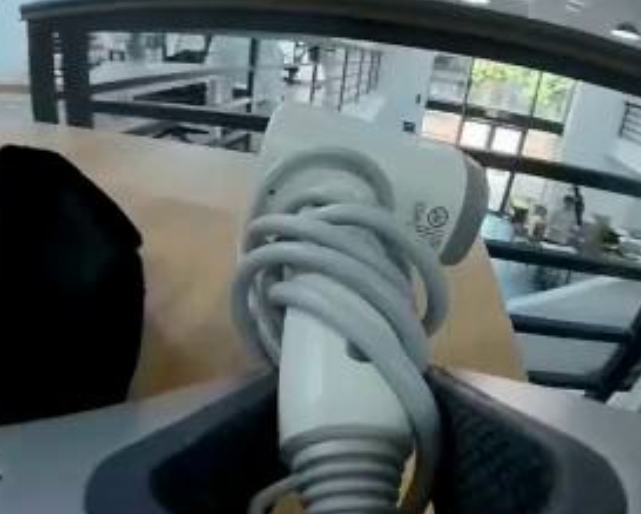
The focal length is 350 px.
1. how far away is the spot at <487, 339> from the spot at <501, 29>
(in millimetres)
About 462 mm.
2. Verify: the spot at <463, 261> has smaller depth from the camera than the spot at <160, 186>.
yes
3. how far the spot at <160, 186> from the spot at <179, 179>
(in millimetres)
I get 29 mm.
